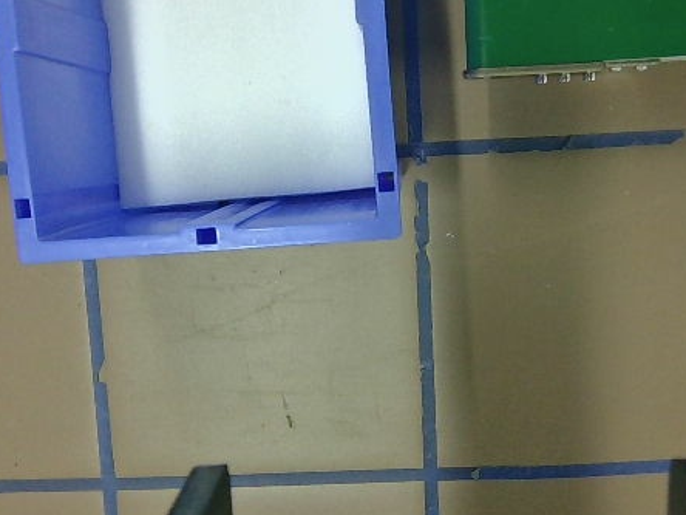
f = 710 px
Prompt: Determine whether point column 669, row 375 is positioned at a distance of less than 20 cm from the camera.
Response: Nope.

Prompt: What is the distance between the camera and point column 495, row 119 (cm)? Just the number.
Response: 48.5

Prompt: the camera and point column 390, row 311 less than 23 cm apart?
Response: Nope.

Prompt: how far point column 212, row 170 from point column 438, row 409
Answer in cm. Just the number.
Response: 23.4

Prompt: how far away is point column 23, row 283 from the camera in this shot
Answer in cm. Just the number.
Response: 54.2

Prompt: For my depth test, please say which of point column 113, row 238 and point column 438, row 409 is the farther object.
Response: point column 438, row 409

